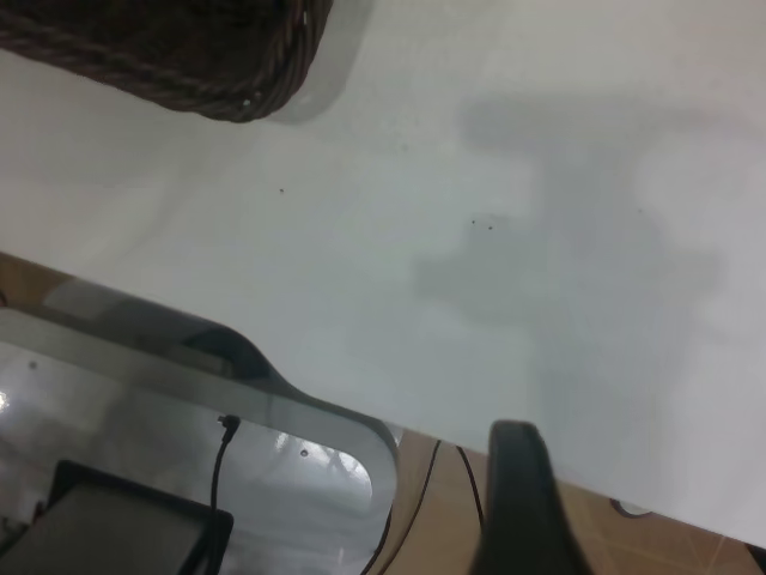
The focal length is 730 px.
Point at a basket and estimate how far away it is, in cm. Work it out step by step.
Position in the image: (205, 60)
Endpoints: (40, 61), (311, 61)
Apparent size = 311 - 40 = 271 px
Physical size ≈ 11.2 cm
Depth = focal length · physical size / apparent size = 730 · 11.2 / 271 = 30.2 cm
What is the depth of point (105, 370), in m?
0.764
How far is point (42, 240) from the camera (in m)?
0.419
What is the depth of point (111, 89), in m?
0.398
